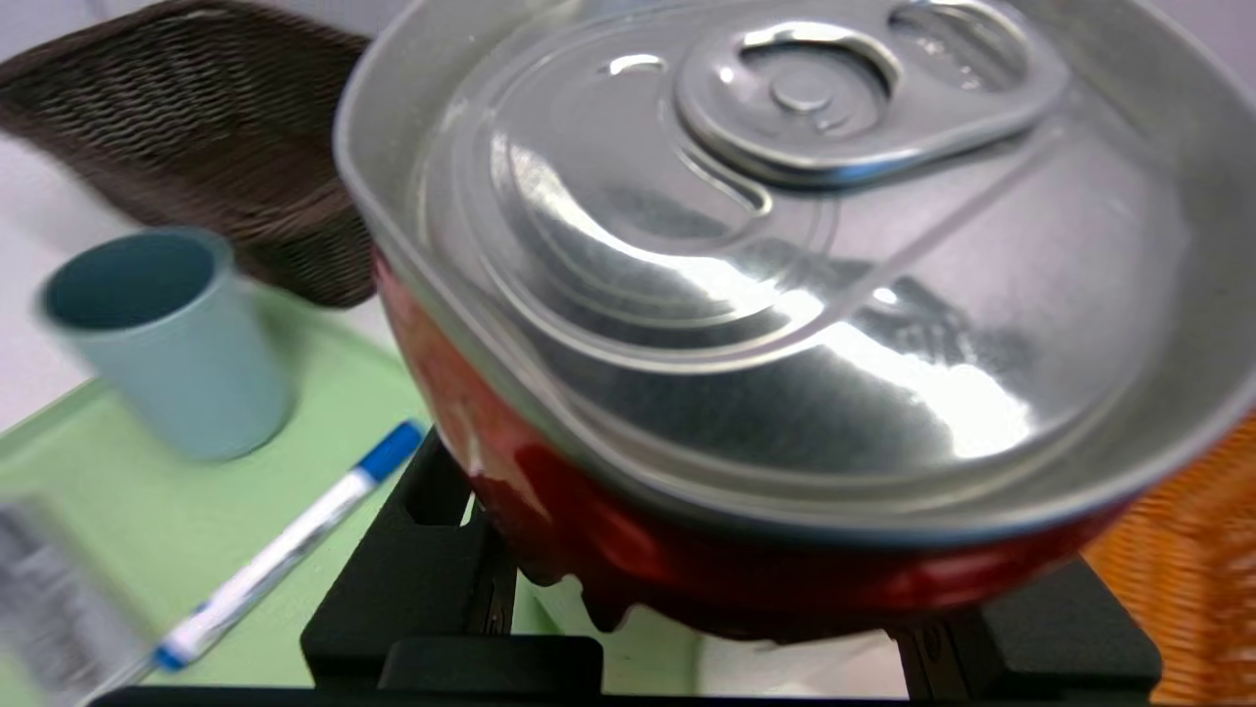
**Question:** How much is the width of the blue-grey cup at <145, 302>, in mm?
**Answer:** 70 mm

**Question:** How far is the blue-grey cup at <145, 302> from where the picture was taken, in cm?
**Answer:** 30.7 cm

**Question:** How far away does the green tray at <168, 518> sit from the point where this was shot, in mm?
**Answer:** 314 mm

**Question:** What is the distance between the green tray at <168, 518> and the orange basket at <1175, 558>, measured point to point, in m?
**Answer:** 0.492 m

